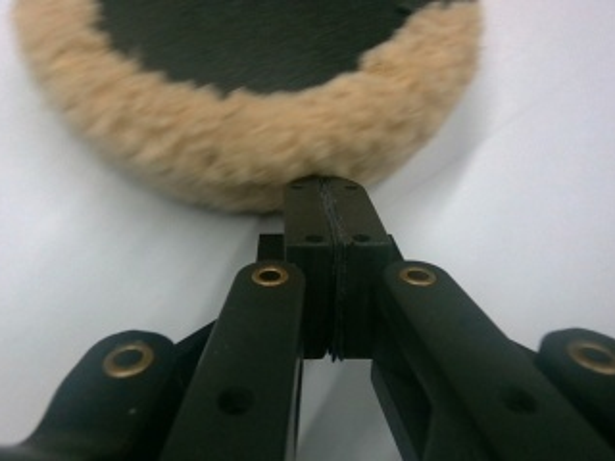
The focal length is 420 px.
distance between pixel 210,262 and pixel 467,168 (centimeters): 8.6
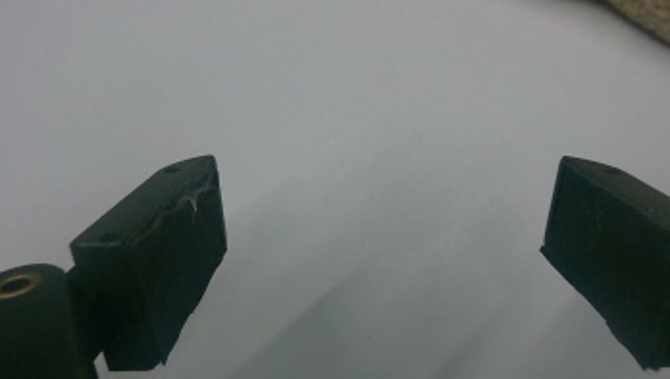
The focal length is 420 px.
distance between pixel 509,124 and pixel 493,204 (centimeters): 3.8
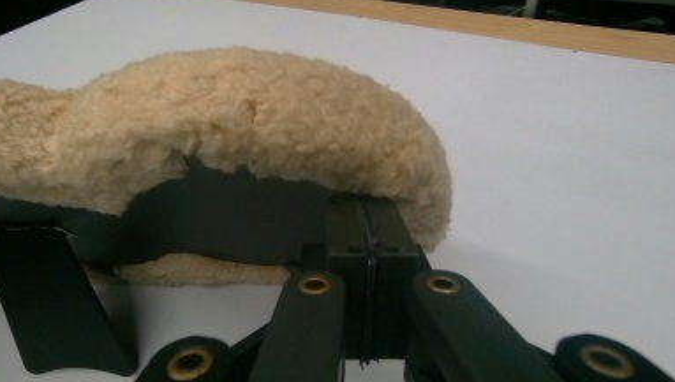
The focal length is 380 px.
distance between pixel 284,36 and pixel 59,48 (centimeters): 24.2
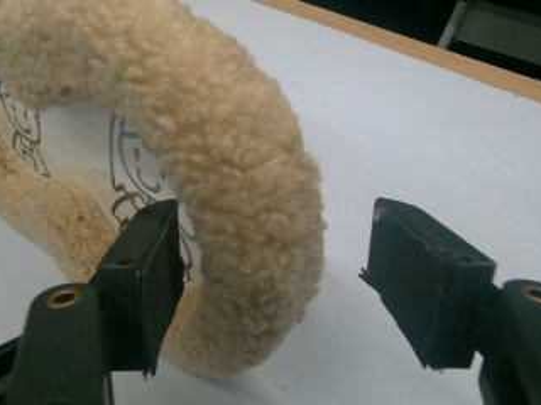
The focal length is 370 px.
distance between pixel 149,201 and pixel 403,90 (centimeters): 28.2
